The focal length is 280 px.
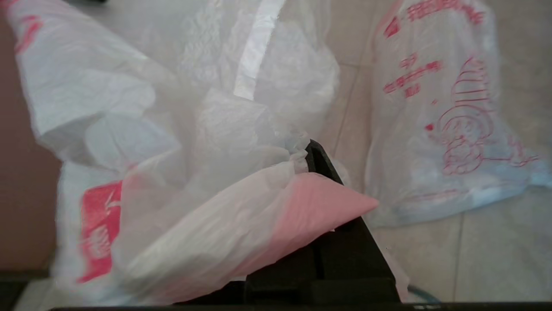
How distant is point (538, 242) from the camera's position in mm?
525

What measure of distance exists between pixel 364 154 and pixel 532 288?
388mm

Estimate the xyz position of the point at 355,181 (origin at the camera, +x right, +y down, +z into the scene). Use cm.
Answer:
(17.9, 5.5, 63.2)

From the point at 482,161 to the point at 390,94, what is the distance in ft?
0.693

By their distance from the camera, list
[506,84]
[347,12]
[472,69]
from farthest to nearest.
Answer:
[347,12], [506,84], [472,69]

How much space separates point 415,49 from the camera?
1.713 ft

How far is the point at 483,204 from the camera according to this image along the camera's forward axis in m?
0.532

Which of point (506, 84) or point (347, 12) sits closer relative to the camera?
point (506, 84)

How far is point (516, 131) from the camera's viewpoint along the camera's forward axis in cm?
59.1

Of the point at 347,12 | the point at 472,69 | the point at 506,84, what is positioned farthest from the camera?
the point at 347,12

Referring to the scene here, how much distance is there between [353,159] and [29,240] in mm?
811

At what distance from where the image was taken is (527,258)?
52.1 cm

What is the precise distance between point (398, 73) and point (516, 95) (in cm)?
30.8

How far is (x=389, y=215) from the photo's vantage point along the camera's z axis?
56.8cm

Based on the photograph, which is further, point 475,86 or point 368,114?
point 368,114

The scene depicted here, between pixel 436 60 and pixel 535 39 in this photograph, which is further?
pixel 535 39

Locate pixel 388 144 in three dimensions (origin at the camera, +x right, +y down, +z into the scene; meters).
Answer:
(0.231, -0.026, 0.570)

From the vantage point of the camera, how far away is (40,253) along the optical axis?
0.703 metres

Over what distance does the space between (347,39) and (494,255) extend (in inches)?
24.18

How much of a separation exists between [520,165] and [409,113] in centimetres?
21.0

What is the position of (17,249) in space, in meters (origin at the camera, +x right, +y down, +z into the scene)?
(-0.616, 0.220, 0.656)

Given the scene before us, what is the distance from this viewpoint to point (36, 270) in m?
0.703

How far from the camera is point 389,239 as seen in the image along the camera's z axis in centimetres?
58.1
